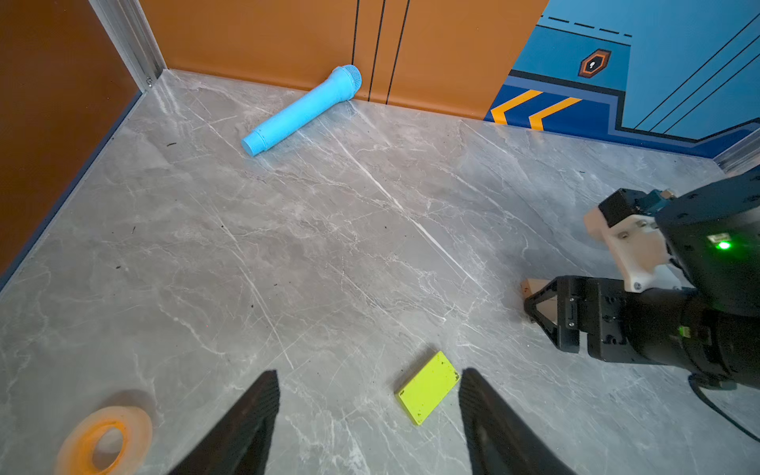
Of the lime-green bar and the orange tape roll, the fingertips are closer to the lime-green bar.
